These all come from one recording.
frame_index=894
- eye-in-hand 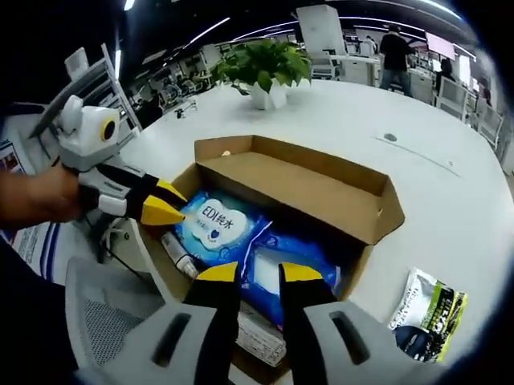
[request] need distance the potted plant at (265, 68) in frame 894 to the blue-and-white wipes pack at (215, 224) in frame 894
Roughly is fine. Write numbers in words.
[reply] Fifty-one centimetres.
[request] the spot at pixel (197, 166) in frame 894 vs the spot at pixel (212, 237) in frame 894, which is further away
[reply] The spot at pixel (197, 166) in frame 894.
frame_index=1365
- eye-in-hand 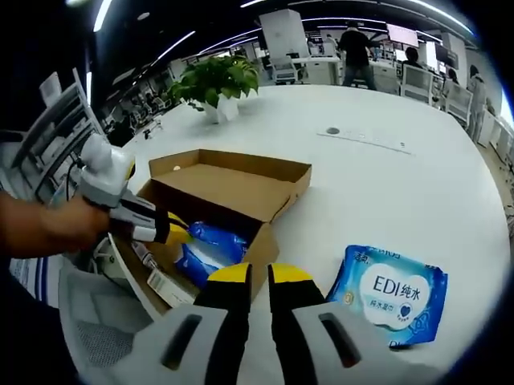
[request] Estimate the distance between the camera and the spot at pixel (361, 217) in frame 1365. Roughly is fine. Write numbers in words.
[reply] Twenty-three centimetres.
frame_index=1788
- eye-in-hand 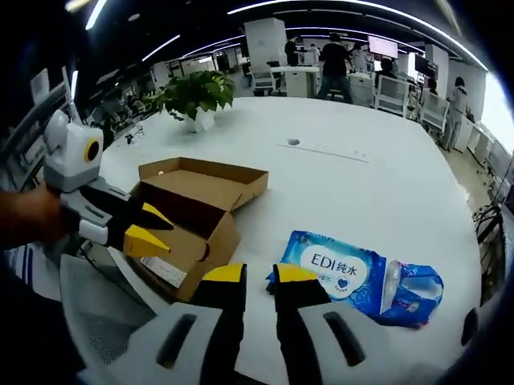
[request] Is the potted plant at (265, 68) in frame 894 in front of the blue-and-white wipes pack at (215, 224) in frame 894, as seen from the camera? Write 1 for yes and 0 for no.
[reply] 0
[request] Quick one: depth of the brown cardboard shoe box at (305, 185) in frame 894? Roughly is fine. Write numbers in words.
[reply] Twenty-four centimetres.
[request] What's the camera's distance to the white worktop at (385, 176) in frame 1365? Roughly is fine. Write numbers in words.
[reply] Twenty-seven centimetres.
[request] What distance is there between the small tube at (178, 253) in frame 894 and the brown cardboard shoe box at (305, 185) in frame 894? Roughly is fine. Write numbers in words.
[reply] Twenty-two centimetres.
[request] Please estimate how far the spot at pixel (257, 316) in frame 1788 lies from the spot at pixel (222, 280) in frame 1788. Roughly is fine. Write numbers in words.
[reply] Twenty centimetres.
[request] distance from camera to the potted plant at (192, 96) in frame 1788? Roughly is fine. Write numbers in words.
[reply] Fifty-eight centimetres.
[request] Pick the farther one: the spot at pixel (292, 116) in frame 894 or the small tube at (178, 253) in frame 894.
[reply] The spot at pixel (292, 116) in frame 894.
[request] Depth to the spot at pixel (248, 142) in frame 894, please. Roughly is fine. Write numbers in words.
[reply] Thirty-eight centimetres.
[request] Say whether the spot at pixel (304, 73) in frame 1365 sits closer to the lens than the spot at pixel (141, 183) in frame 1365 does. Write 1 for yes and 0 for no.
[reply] 0
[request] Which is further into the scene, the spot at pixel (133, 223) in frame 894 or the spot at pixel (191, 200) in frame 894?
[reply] The spot at pixel (133, 223) in frame 894.
